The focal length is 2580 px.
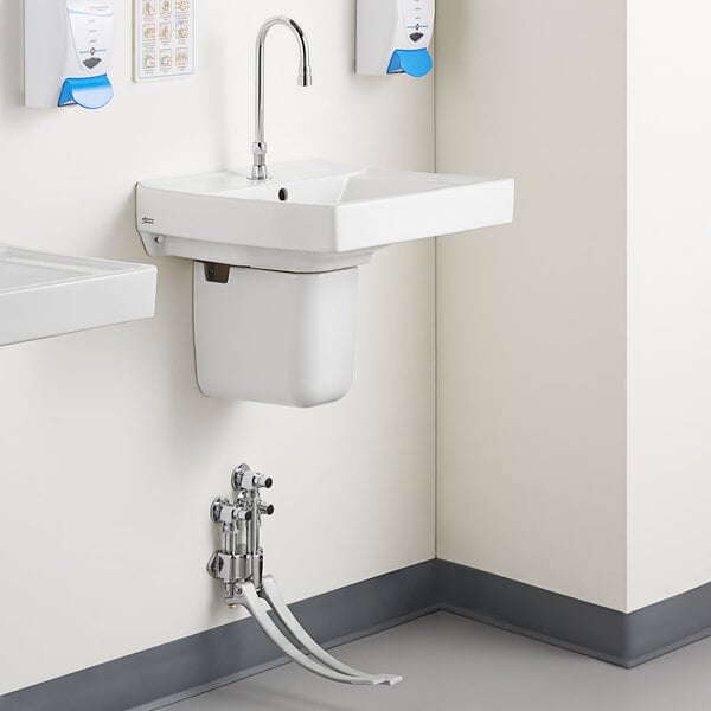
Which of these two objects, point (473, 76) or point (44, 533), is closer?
point (44, 533)

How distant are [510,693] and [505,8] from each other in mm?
1426

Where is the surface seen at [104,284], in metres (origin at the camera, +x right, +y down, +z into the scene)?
(-0.37, -0.10, 3.76)

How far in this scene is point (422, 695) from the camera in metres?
5.14

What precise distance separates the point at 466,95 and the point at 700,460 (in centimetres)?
93

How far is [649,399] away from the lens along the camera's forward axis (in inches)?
207

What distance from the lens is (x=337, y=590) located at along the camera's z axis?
5.56 meters

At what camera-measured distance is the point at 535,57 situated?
17.5 ft

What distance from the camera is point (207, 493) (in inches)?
200

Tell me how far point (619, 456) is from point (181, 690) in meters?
1.00

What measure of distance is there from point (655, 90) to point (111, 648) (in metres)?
1.53

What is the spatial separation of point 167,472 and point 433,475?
110cm

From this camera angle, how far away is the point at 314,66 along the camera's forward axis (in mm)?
5206

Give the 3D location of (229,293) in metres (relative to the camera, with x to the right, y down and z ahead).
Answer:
(-0.24, -0.12, 4.83)

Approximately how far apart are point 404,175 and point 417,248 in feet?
2.11

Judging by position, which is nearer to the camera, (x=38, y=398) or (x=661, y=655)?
(x=38, y=398)

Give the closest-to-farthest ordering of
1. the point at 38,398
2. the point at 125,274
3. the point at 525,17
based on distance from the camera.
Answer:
1. the point at 125,274
2. the point at 38,398
3. the point at 525,17

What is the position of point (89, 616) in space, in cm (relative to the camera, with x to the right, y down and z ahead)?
(-49, 48, 476)

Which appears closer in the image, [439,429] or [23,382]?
[23,382]

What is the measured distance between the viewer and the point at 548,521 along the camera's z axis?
18.2 ft

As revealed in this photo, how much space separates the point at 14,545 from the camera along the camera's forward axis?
14.8 feet

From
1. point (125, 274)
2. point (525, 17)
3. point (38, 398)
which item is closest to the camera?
point (125, 274)

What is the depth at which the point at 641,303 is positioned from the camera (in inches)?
204
